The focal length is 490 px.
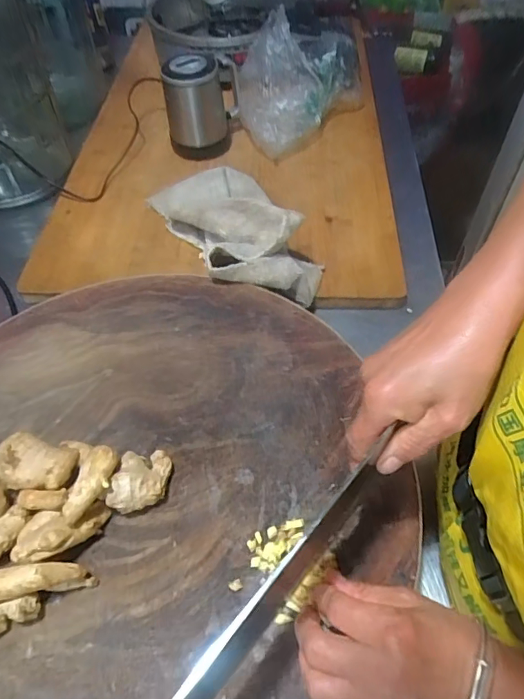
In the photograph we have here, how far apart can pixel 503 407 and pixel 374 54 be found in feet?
4.472

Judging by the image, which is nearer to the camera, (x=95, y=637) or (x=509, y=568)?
(x=509, y=568)

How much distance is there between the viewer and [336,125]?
0.836 m

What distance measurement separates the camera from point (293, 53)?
81.4 cm

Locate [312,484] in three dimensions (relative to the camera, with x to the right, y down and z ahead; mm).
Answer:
(43, 114, 416)

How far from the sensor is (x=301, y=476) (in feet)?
1.379

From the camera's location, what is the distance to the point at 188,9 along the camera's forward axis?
95.7 cm

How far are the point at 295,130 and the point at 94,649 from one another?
740mm

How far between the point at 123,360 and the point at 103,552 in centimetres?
18.4

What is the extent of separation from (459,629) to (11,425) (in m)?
0.399

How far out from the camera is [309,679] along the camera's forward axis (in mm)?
304

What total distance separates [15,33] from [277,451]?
0.622 meters

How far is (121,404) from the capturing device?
467 millimetres

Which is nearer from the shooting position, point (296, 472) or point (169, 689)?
point (169, 689)

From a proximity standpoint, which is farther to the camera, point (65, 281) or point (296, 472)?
point (65, 281)

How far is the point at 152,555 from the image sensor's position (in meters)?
0.386

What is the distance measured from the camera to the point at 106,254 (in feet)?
2.196

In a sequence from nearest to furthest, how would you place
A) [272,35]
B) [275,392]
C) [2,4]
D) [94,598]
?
[94,598]
[275,392]
[2,4]
[272,35]

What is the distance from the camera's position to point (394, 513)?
0.392 meters

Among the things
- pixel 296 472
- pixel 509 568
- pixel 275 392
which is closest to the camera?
pixel 509 568

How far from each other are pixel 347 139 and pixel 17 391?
644 mm

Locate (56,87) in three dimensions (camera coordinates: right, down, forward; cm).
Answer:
(-34.9, -44.5, 83.8)

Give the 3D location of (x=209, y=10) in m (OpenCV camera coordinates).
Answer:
(-0.102, -0.662, 0.957)
